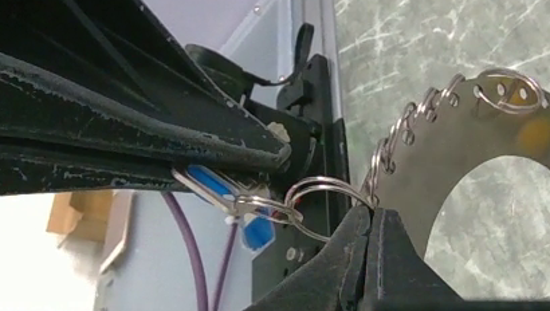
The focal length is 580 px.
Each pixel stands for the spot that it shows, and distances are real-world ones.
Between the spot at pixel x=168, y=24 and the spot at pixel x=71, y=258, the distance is 90.6 in.
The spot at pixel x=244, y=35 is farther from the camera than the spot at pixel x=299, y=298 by 25.1 in.
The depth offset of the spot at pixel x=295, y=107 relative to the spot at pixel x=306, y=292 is 16.5 in.
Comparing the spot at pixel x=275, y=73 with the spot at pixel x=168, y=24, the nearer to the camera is the spot at pixel x=275, y=73.
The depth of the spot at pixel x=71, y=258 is 111.6 in.
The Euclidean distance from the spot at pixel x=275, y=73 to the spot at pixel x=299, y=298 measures 20.9 in.
